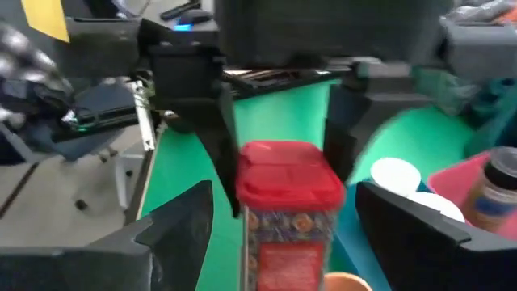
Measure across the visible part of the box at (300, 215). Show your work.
Physical size: about 3.9 cm
Edge pixels: (245, 215), (336, 215)
Apparent size = 336 - 245 = 91 px
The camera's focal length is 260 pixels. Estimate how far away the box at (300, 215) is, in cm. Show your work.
Depth = focal length * physical size / apparent size = 260 * 3.9 / 91 = 11.1 cm
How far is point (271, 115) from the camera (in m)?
0.57
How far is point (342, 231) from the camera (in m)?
0.35
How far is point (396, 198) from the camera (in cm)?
8.6
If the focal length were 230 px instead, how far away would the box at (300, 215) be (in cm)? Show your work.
Depth = focal length * physical size / apparent size = 230 * 3.9 / 91 = 9.9 cm
